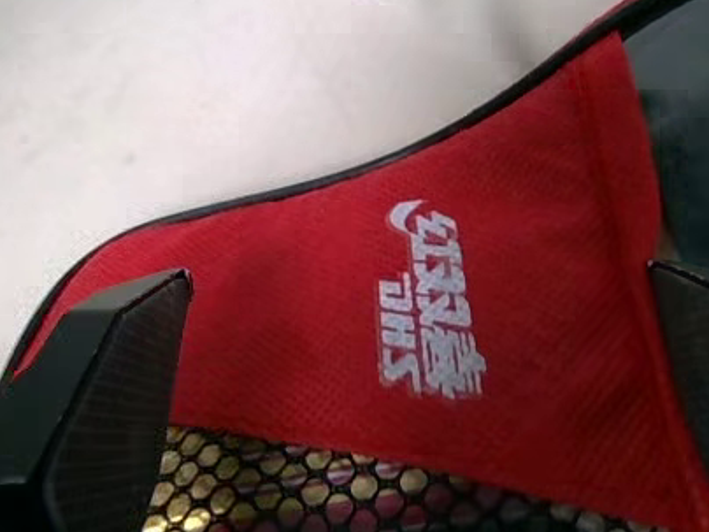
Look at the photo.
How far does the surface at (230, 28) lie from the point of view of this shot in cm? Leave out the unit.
18.1
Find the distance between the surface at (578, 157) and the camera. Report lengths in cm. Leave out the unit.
12.7
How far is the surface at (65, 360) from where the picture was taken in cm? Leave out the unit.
7.2
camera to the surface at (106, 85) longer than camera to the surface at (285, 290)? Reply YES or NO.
YES
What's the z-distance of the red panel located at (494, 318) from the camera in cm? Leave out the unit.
11.4
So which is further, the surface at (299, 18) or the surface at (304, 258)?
surface at (299, 18)
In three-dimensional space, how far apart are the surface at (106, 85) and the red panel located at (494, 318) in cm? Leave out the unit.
12.9
